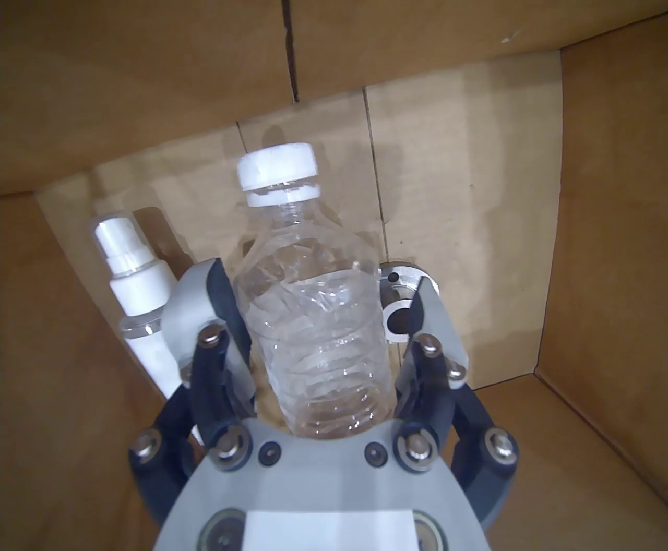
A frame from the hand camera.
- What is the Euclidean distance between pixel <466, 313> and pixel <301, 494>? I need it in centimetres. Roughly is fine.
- 16 centimetres
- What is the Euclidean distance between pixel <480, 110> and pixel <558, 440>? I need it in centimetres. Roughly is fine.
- 22 centimetres
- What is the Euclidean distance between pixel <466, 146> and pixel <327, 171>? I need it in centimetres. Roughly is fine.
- 8 centimetres
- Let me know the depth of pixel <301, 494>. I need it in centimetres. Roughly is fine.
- 5 centimetres
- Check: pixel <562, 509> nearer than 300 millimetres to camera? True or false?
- true
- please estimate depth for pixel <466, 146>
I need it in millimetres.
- 131 millimetres
